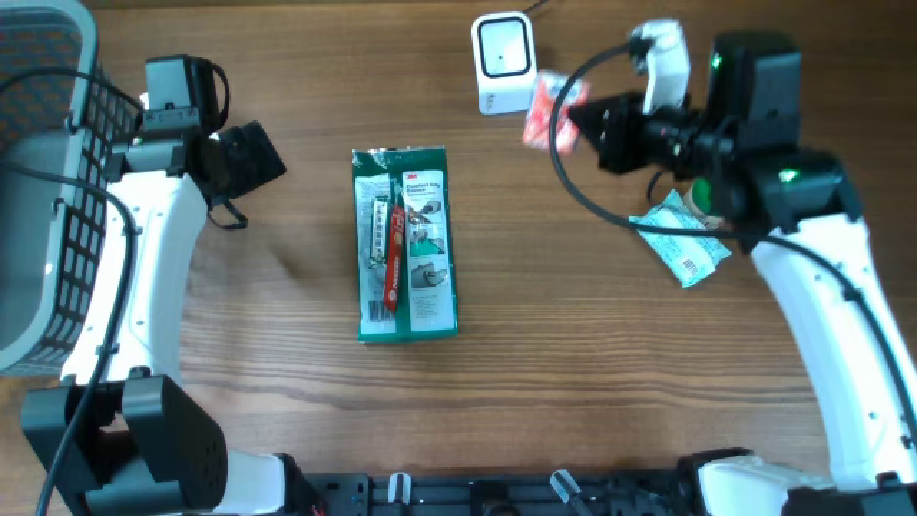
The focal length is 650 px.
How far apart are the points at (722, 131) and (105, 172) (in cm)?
50.4
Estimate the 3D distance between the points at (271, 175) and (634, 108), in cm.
40.4
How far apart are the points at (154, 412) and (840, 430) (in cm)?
44.1
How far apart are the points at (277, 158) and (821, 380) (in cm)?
57.6
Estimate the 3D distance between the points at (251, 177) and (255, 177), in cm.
0.5
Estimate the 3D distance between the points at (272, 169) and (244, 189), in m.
0.043
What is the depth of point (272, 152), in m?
0.741
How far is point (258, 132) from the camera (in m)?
0.743
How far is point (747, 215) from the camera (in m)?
0.488
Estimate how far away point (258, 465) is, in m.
0.640
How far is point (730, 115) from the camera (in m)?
0.522
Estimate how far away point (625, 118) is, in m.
0.578
